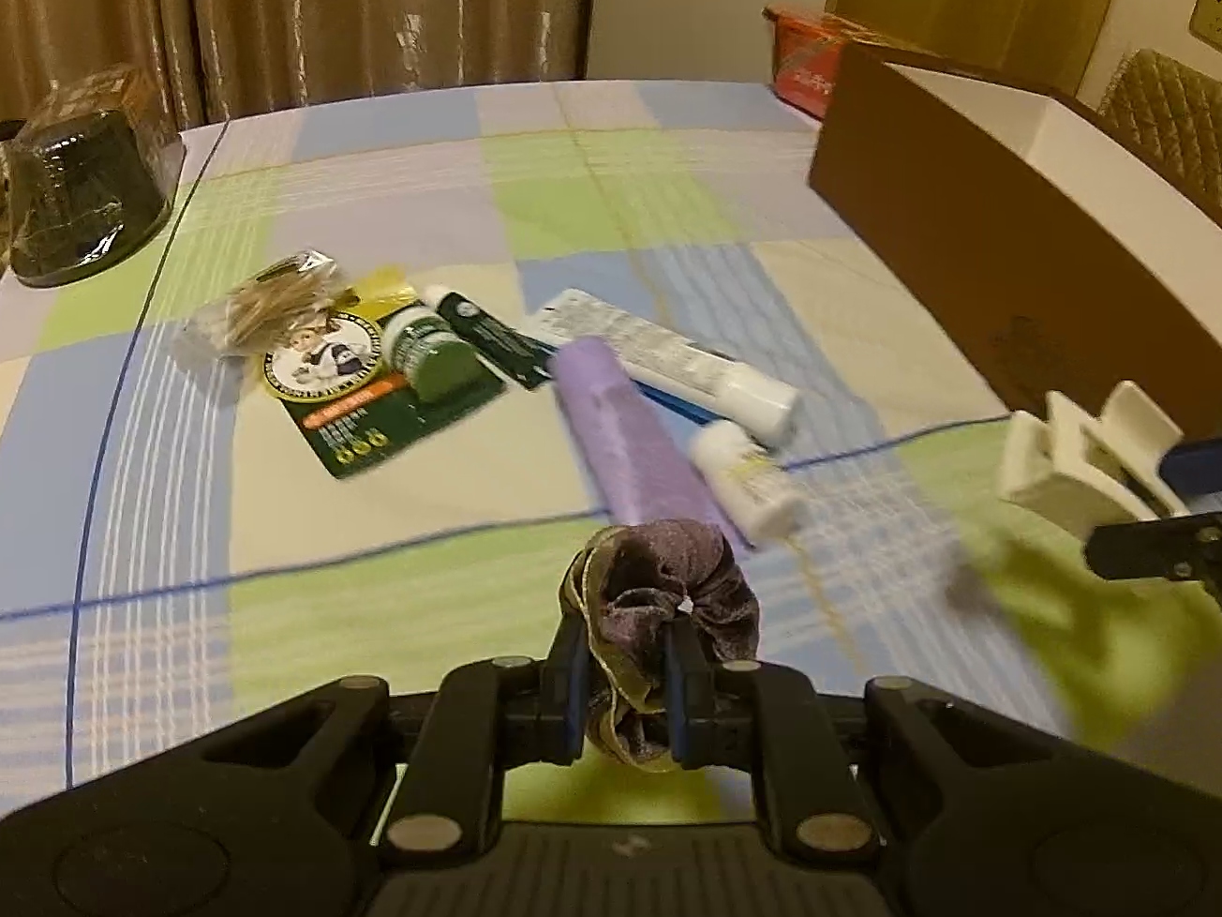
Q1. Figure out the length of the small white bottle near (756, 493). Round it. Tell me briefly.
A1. About 0.05m, I think.

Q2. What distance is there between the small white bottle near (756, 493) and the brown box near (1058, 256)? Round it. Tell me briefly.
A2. About 0.19m, straight-line.

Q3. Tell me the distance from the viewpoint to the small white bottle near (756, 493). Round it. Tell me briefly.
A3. Around 0.25m.

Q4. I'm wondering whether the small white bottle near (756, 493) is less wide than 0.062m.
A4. yes

